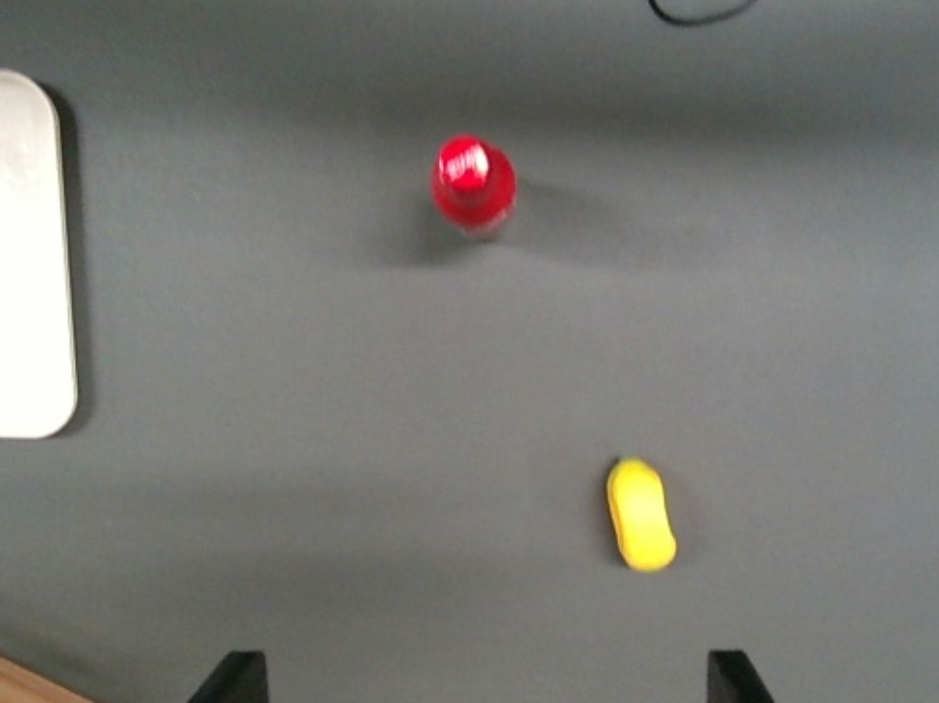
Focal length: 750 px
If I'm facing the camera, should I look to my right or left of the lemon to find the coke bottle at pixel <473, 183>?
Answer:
right
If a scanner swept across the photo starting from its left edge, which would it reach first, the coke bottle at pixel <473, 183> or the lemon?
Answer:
the coke bottle
